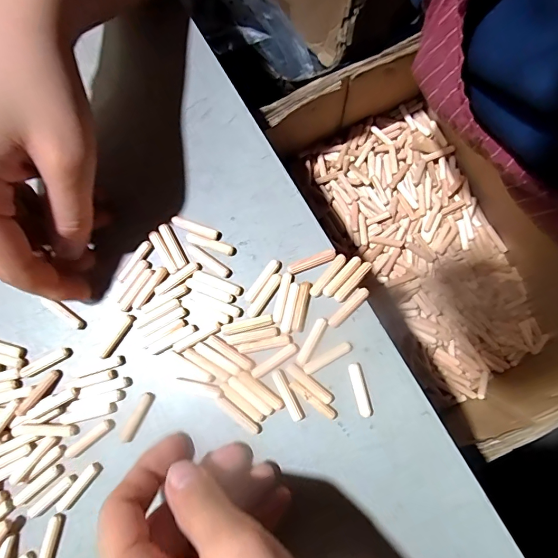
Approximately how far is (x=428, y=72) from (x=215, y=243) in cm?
17.3

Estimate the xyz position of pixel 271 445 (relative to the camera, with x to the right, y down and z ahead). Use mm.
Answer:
(-4, 92, 219)

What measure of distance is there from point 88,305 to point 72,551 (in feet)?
0.44

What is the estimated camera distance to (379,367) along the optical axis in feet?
0.74

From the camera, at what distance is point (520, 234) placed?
0.36 metres

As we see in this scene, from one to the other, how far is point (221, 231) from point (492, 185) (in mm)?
258

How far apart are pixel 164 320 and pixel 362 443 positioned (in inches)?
5.17

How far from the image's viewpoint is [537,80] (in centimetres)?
21.5

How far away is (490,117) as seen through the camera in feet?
0.86

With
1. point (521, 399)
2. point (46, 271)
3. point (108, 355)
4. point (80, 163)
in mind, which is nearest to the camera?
point (80, 163)

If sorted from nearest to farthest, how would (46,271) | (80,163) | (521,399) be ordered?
(80,163), (46,271), (521,399)

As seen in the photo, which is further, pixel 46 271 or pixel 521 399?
pixel 521 399

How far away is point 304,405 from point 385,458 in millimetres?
52

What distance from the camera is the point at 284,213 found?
243 millimetres

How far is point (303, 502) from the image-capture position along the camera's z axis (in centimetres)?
21.0

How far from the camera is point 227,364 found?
0.23m

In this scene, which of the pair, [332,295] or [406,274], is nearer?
[332,295]

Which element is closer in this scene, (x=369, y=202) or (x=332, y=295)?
(x=332, y=295)

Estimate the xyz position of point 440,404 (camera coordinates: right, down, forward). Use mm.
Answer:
(146, 114, 361)

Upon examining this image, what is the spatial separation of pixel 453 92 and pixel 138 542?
0.27 m

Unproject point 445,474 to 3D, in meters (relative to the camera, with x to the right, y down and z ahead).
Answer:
(0.090, 0.106, 0.215)

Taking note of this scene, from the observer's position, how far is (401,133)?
392mm

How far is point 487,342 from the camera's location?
374mm
